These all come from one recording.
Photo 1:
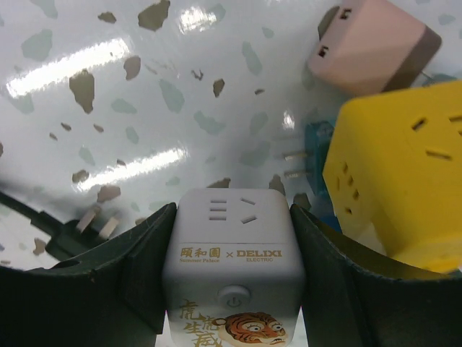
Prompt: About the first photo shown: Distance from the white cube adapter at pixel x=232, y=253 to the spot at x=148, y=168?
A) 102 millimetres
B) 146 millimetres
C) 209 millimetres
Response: A)

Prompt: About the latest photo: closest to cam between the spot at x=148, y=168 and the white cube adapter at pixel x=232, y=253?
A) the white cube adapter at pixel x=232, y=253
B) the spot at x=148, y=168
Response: A)

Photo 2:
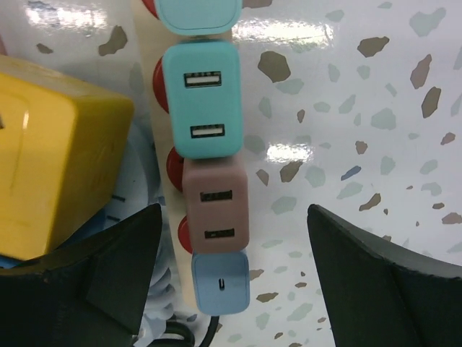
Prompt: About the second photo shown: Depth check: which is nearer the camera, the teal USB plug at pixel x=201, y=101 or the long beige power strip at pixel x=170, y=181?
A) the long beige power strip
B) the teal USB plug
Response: B)

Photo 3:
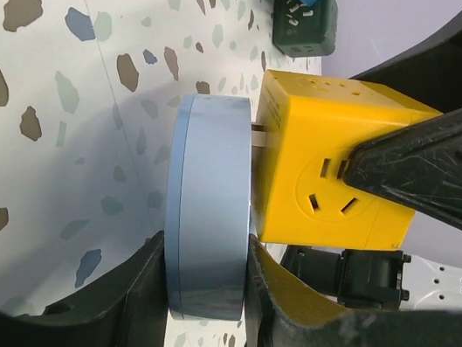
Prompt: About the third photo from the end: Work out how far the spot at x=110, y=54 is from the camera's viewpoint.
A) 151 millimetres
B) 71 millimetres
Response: A)

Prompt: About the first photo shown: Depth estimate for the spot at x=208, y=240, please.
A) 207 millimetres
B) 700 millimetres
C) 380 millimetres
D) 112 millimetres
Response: D)

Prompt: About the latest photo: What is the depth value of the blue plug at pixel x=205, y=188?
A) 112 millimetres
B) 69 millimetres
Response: A)

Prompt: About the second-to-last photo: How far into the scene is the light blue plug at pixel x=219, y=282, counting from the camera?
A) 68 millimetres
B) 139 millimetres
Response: B)

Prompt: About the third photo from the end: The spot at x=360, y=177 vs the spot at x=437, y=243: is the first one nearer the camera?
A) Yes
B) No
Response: B)

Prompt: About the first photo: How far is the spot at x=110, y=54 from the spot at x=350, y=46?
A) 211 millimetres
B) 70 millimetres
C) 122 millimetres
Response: C)

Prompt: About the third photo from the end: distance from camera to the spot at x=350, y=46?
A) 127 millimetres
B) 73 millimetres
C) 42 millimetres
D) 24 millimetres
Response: A)

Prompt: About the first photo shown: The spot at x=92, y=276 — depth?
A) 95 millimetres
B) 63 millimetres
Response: B)

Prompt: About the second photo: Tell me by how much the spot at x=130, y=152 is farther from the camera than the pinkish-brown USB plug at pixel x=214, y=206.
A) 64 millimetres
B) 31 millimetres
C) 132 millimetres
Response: B)

